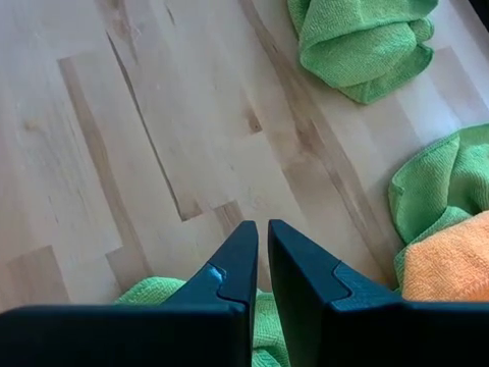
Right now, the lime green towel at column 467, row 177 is twenty-four centimetres from the gripper tips.
